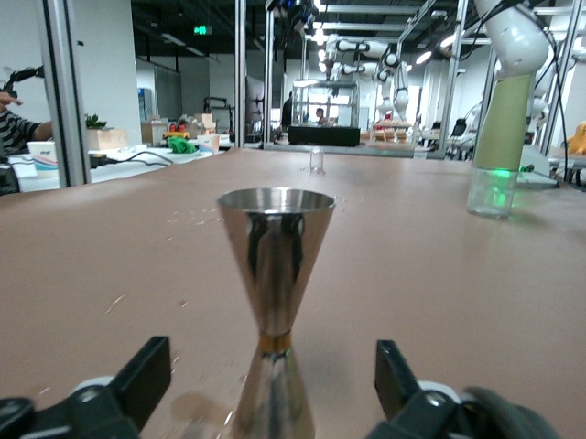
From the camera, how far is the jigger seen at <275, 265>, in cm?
roughly 13.3cm
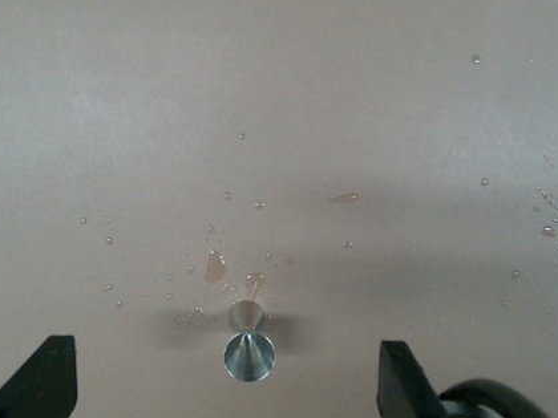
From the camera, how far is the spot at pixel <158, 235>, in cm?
roughly 58.1cm
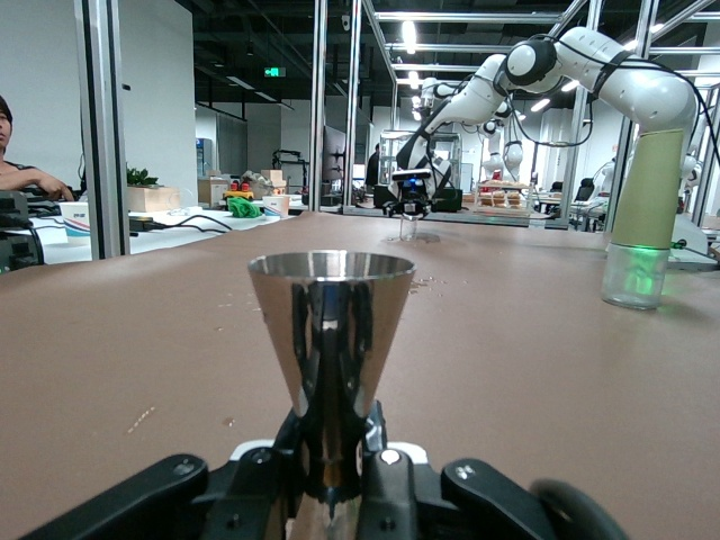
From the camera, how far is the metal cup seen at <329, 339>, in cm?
roughly 10.6cm
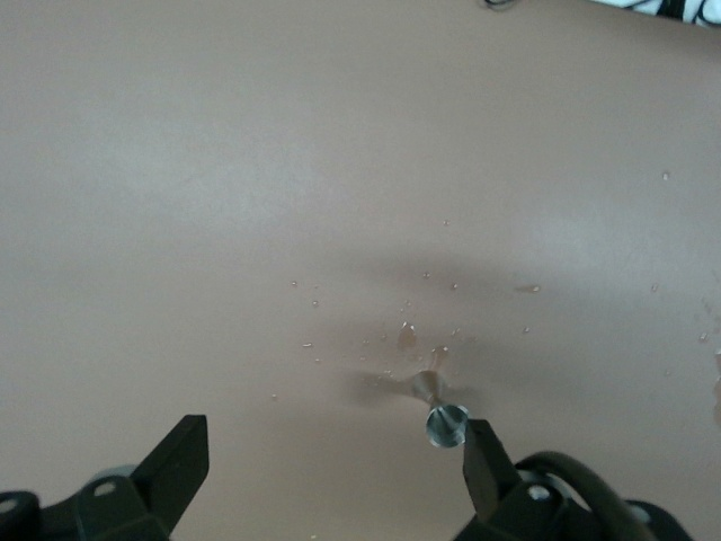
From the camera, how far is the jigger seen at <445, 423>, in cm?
roughly 46.6cm
